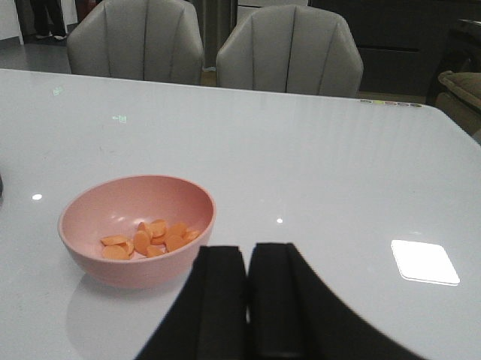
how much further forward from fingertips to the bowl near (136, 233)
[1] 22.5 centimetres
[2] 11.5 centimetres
1

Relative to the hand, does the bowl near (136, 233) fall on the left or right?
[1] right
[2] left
2

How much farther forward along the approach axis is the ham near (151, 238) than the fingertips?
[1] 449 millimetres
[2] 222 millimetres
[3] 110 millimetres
2

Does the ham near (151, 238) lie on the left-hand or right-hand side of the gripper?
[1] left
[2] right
1

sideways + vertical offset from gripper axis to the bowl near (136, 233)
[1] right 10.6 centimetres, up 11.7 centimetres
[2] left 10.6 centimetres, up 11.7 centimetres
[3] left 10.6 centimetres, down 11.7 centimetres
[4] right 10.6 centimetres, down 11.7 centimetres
3

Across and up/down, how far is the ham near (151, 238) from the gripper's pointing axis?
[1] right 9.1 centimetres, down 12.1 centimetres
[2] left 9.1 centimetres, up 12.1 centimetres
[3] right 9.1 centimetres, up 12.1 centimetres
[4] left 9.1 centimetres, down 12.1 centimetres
4

